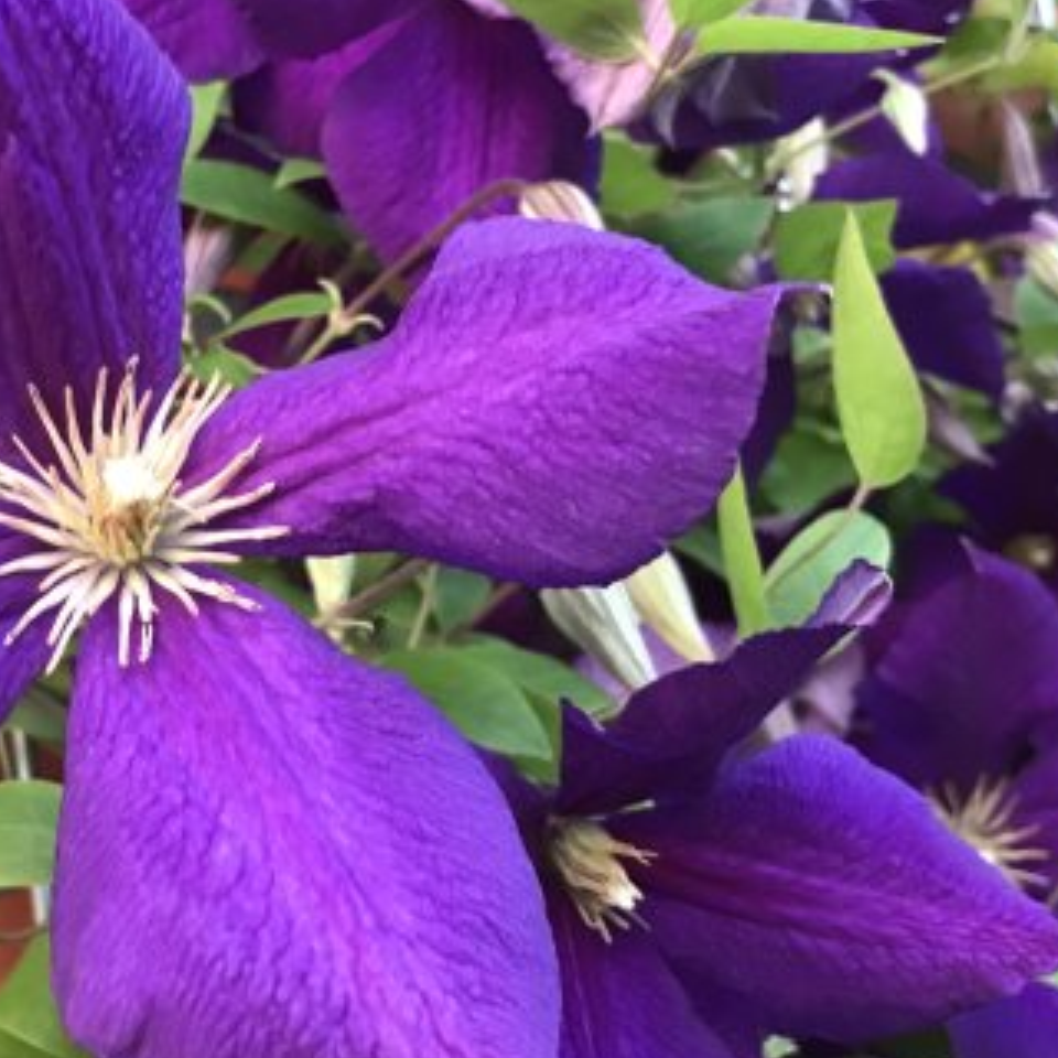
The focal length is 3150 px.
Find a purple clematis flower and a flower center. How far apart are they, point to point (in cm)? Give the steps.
Purple clematis flower: at (107, 520), depth ≈ 30.7 cm
Flower center: at (117, 510), depth ≈ 30.5 cm
Gap across the image ≈ 0.1 cm
Depth gap = 30.7 - 30.5 = 0.2 cm
Straight-line distance = sqrt(gap across the image^2 + depth gap^2) = sqrt(0.1^2 + 0.2^2) = 0.2 cm
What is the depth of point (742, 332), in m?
0.281
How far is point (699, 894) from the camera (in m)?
0.330
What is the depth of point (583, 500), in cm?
28.6
